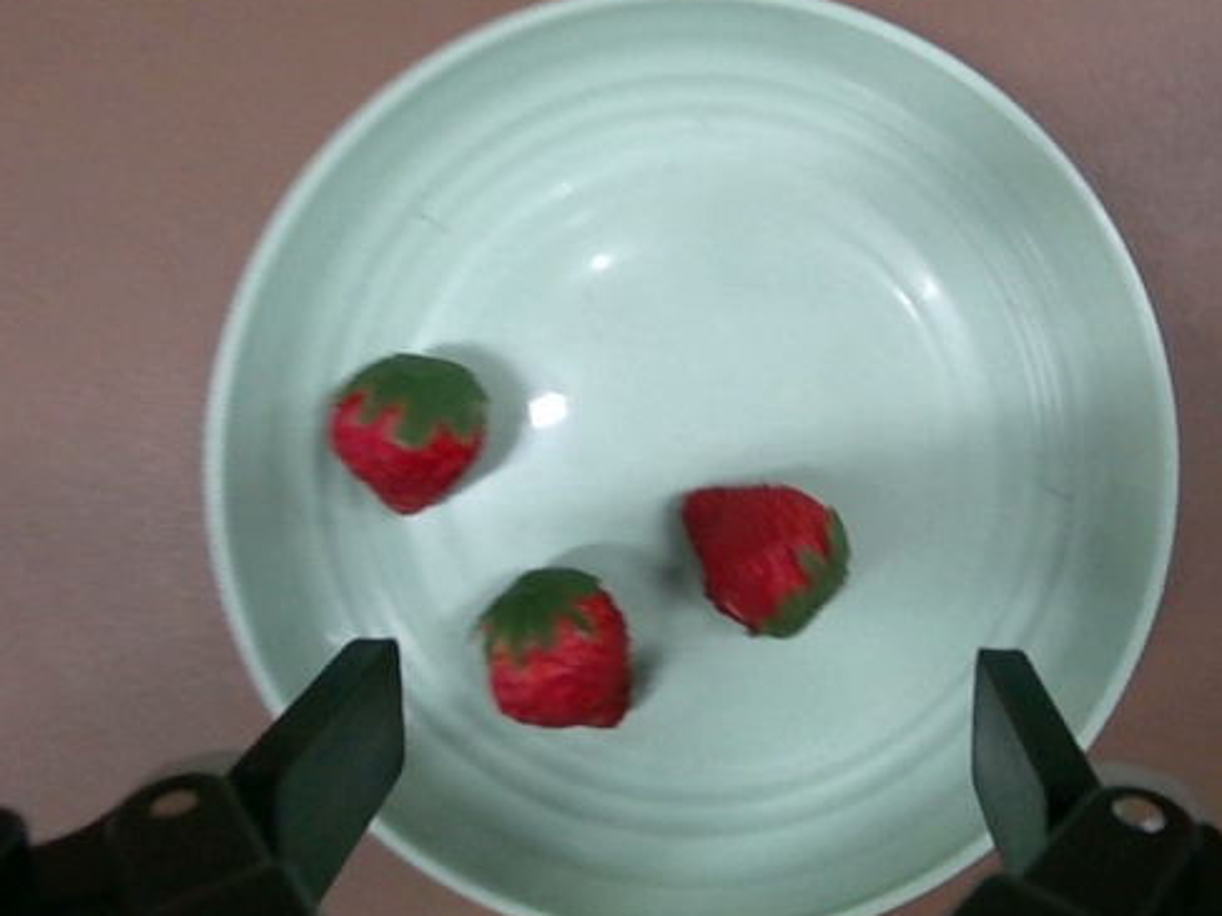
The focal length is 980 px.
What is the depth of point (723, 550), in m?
0.20
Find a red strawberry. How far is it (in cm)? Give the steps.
Position in the image: (769, 543)
Endpoints: (765, 485), (765, 631)
Apparent size = 631 - 485 = 146 px
True size: about 2.9 cm
Distance from the camera = focal length * true size / apparent size = 980 * 2.9 / 146 = 19.5 cm
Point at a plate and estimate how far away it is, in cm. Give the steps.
Position in the image: (728, 234)
Endpoints: (207, 454), (1175, 454)
Apparent size = 1175 - 207 = 968 px
True size: about 19.7 cm
Distance from the camera = focal length * true size / apparent size = 980 * 19.7 / 968 = 19.9 cm
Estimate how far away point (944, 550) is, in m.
0.22
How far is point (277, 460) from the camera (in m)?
0.21
